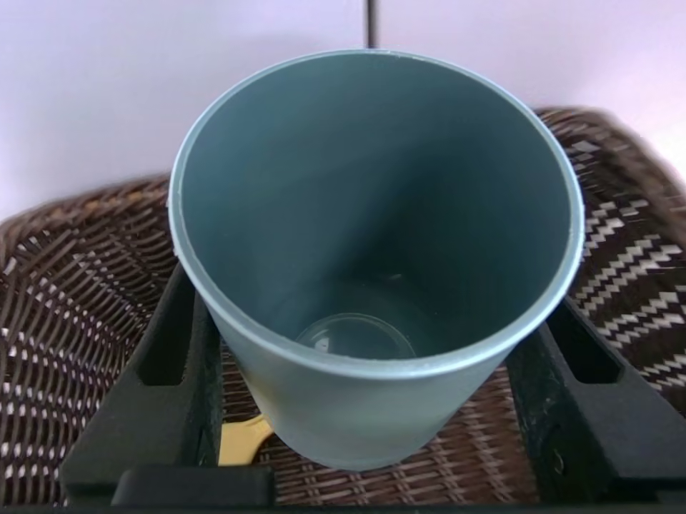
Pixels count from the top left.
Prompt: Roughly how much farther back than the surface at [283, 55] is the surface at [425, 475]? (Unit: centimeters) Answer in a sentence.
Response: The surface at [425, 475] is more remote from the camera than the surface at [283, 55] by 5.6 cm.

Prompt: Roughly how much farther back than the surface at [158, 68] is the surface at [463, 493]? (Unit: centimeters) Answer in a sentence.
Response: The surface at [463, 493] is more remote from the camera than the surface at [158, 68] by 5.8 cm.

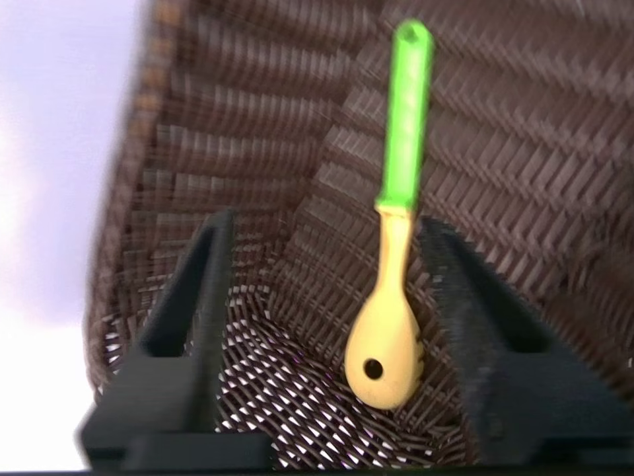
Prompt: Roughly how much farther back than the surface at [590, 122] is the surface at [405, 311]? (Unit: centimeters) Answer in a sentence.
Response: The surface at [405, 311] is more remote from the camera than the surface at [590, 122] by 3.3 cm.

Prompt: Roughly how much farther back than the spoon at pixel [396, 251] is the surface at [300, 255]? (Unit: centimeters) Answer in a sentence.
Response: The surface at [300, 255] is more remote from the camera than the spoon at pixel [396, 251] by 4.5 cm.

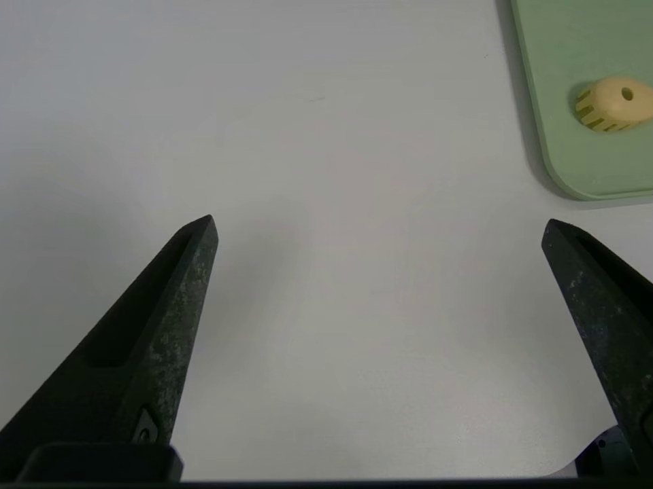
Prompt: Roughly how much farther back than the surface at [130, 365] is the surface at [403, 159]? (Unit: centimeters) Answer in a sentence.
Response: The surface at [403, 159] is more remote from the camera than the surface at [130, 365] by 22.1 cm.

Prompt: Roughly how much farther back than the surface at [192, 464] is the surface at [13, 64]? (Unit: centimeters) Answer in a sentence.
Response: The surface at [13, 64] is more remote from the camera than the surface at [192, 464] by 4.9 cm.

